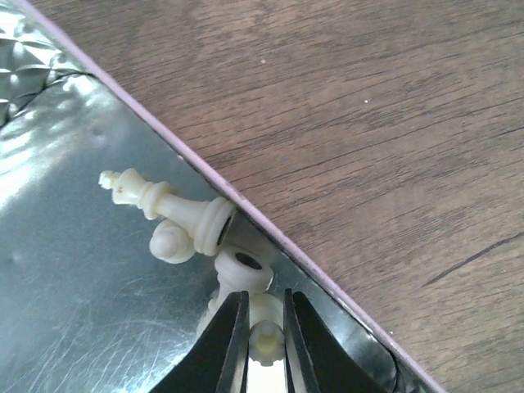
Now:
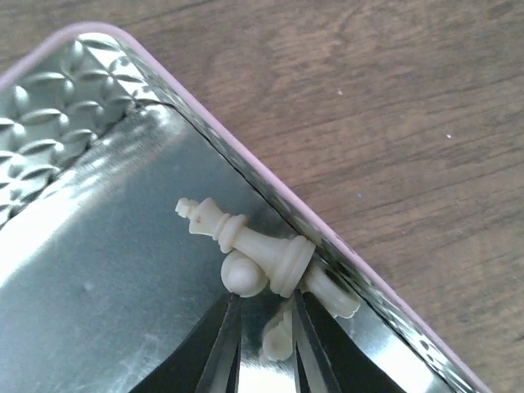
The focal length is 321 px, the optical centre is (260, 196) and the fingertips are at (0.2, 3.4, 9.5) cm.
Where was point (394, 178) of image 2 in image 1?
[315, 142]
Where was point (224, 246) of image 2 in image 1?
[147, 213]
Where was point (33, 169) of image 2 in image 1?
out of view
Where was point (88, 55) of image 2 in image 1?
out of view
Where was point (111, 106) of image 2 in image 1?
[27, 76]
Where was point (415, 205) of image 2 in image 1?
[335, 167]
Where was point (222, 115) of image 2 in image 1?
[148, 85]
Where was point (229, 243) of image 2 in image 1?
[152, 210]
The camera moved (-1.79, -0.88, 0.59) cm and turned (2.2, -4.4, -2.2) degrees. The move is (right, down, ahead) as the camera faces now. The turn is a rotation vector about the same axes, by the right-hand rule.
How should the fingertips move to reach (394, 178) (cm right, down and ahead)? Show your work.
Match in image 1: (315, 142)
Lens distortion: small
Without the rotation = (315, 142) rotated by (-2.2, 4.4, 2.2) degrees = (342, 156)
Shift in x = 342 − 394 = -52 px
Pixels from centre = 342 − 260 = 82 px
Depth = (focal length × move right − pixels from centre × move ahead) / shift = (321 × (-1.79) − 82 × 0.59) / (-52) = (-574.59 − 48.38) / (-52) = -622.97 / (-52) = 12.0 cm
Right of the camera = (x − centre x) × depth / focal length = (394 − 260) × 12.0 / 321 = 5.0 cm
Down from the camera = (y − centre y) × depth / focal length = (178 − 196) × 12.0 / 321 = -0.7 cm
Offset = (right, down, depth) − fingertips = (5.0, -0.7, 12.0) − (0.2, 3.4, 9.5) = (4.8, -4.1, 2.5) cm
Between the fingers? no
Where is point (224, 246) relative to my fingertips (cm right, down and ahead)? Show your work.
Match in image 1: (147, 213)
Lens distortion: small
Without the rotation = (147, 213) rotated by (-2.2, 4.4, 2.2) degrees = (173, 221)
Shift in x = 173 − 224 = -51 px
Pixels from centre = 173 − 260 = -87 px
Depth = (focal length × move right − pixels from centre × move ahead) / shift = (321 × (-1.79) − (-87) × 0.59) / (-51) = (-574.59 − (-51.33)) / (-51) = -523.26 / (-51) = 10.3 cm
Right of the camera = (x − centre x) × depth / focal length = (224 − 260) × 10.3 / 321 = -1.2 cm
Down from the camera = (y − centre y) × depth / focal length = (246 − 196) × 10.3 / 321 = 1.6 cm
Offset = (right, down, depth) − fingertips = (-1.2, 1.6, 10.3) − (0.2, 3.4, 9.5) = (-1.4, -1.8, 0.8) cm
Between the fingers? maybe
